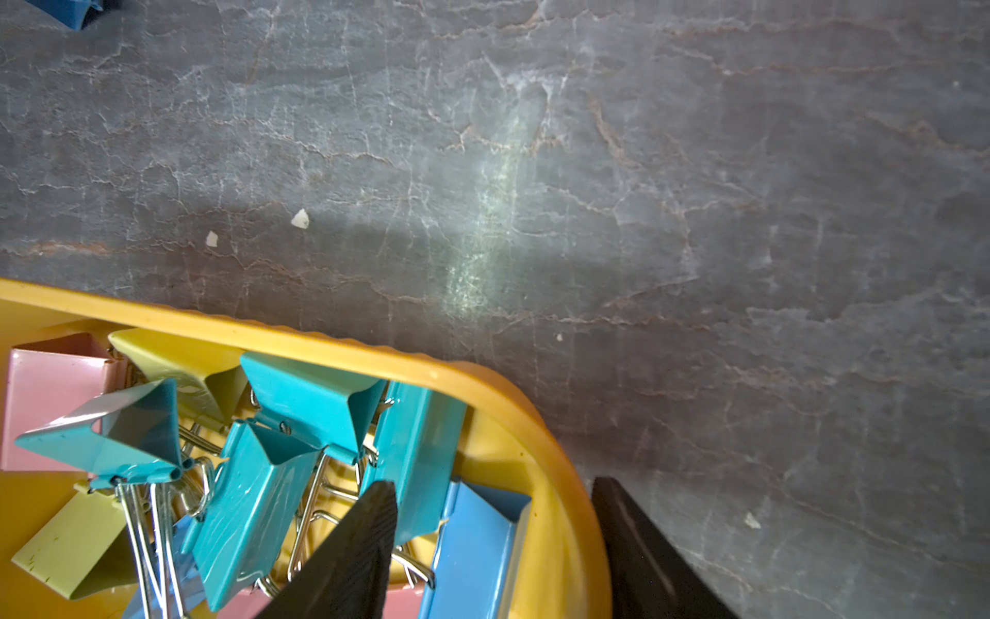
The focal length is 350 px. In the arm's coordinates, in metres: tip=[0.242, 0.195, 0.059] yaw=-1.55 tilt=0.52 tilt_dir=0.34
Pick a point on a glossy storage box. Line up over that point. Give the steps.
Glossy storage box: at (510, 456)
Spot straight below the gripper: (511, 443)
Error right in the picture ≈ 0.000 m
Error up in the picture ≈ -0.005 m
Picture right, in the arm's axes = (cos(yaw), sin(yaw)) = (cos(-1.55), sin(-1.55)) = (0.021, -1.000)
Picture up, in the arm's axes = (-sin(yaw), cos(yaw)) = (1.000, 0.021)
Move = error right * picture right + error up * picture up = 0.000 * (0.021, -1.000) + (-0.005) * (1.000, 0.021) = (-0.005, 0.000) m
Goal = tip + move = (0.242, 0.195) + (-0.005, 0.000) = (0.237, 0.195) m
Length of the move = sqrt((-0.005)^2 + 0.000^2) = 0.005 m
Lined up already (within 0.02 m)? 0.005 < 0.02, so yes
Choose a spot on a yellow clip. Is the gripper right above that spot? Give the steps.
Yellow clip: at (201, 364)
Spot straight below the gripper: (511, 443)
Error right in the picture ≈ -0.122 m
Error up in the picture ≈ 0.029 m
Picture right, in the arm's axes = (cos(yaw), sin(yaw)) = (cos(-1.55), sin(-1.55)) = (0.021, -1.000)
Picture up, in the arm's axes = (-sin(yaw), cos(yaw)) = (1.000, 0.021)
Move = error right * picture right + error up * picture up = -0.122 * (0.021, -1.000) + 0.029 * (1.000, 0.021) = (0.026, 0.123) m
Goal = tip + move = (0.242, 0.195) + (0.026, 0.123) = (0.268, 0.318) m
Length of the move = sqrt(0.026^2 + 0.123^2) = 0.126 m
Lined up (within 0.02 m)? 0.126 >= 0.02, so no
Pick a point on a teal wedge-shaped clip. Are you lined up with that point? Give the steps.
Teal wedge-shaped clip: at (321, 403)
Spot straight below the gripper: (511, 443)
Error right in the picture ≈ -0.067 m
Error up in the picture ≈ 0.018 m
Picture right, in the arm's axes = (cos(yaw), sin(yaw)) = (cos(-1.55), sin(-1.55)) = (0.021, -1.000)
Picture up, in the arm's axes = (-sin(yaw), cos(yaw)) = (1.000, 0.021)
Move = error right * picture right + error up * picture up = -0.067 * (0.021, -1.000) + 0.018 * (1.000, 0.021) = (0.017, 0.067) m
Goal = tip + move = (0.242, 0.195) + (0.017, 0.067) = (0.259, 0.262) m
Length of the move = sqrt(0.017^2 + 0.067^2) = 0.069 m
Lined up (within 0.02 m)? 0.069 >= 0.02, so no
